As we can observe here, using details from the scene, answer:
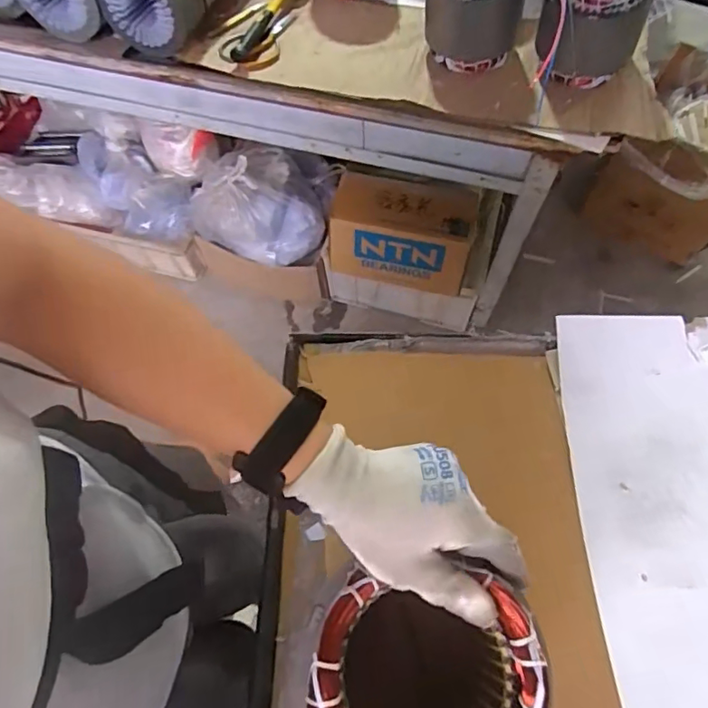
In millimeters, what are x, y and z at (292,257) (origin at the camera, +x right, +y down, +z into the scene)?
(-157, -253, 1377)

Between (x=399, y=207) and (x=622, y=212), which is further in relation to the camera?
(x=622, y=212)

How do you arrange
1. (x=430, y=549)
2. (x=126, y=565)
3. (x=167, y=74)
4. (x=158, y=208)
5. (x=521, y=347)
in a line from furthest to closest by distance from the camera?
1. (x=158, y=208)
2. (x=167, y=74)
3. (x=521, y=347)
4. (x=126, y=565)
5. (x=430, y=549)

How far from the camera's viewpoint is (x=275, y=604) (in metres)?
0.489

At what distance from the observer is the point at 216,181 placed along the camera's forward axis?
4.194ft

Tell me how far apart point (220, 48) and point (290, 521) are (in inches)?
32.73

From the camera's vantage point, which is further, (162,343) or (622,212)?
(622,212)

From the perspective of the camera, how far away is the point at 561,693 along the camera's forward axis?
18.85 inches

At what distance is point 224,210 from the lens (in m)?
1.287

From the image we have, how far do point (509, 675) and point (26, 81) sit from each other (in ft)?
4.431

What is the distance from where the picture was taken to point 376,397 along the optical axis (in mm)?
561

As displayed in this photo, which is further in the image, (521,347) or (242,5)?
(242,5)

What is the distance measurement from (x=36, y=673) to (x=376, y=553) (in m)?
0.179

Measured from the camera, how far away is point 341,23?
985 millimetres

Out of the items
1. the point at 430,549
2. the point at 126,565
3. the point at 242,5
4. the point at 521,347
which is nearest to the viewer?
the point at 430,549

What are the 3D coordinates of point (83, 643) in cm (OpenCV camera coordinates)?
(-14.3, 15.3, 30.1)

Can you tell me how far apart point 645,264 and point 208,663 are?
1.615 metres

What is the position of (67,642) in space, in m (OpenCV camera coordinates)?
(-0.149, 0.149, 0.295)

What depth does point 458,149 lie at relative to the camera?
952 millimetres

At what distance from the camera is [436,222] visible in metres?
1.142

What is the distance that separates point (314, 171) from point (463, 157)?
22.12 inches

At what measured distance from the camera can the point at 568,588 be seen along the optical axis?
1.638ft

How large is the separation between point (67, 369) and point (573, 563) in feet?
1.469
